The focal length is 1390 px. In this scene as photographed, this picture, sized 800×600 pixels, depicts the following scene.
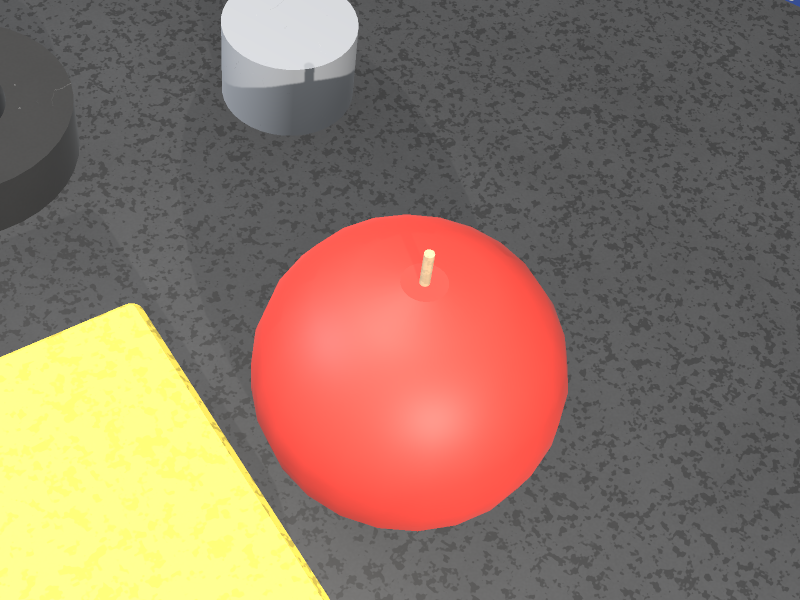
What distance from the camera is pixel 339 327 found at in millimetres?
308

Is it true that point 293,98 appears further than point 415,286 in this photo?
Yes

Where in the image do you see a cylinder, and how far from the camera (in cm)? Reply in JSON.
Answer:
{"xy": [288, 63], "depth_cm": 41.3}

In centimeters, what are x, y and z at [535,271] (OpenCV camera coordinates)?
(4.0, -0.8, 40.9)

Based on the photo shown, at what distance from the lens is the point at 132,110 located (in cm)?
43.4

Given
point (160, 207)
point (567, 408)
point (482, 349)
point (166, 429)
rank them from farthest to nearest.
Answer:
point (160, 207) → point (567, 408) → point (166, 429) → point (482, 349)

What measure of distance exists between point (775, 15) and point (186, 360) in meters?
0.25

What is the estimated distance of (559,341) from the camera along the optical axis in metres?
0.33

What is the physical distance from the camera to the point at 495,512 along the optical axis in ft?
1.18

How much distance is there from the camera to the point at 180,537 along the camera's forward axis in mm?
312

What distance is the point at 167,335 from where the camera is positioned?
0.38m

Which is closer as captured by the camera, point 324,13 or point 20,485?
point 20,485

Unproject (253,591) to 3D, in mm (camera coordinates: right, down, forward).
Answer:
(-32, 64, 306)

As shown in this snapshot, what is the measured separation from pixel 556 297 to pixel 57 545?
0.17 m

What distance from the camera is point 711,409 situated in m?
0.39

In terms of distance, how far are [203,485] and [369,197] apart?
130 millimetres

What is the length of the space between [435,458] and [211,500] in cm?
5.4

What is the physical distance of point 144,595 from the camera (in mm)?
303
